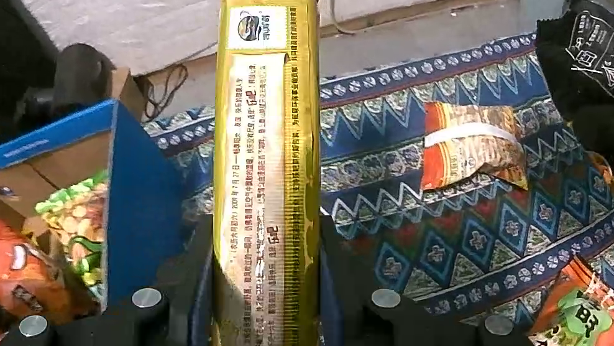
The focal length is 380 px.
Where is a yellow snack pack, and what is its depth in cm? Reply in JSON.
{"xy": [266, 163], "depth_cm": 10.2}
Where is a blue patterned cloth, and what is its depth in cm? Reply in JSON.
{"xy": [473, 247], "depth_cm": 26.3}
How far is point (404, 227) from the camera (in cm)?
28.6
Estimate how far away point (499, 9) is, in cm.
83.2
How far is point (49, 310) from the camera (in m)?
0.209
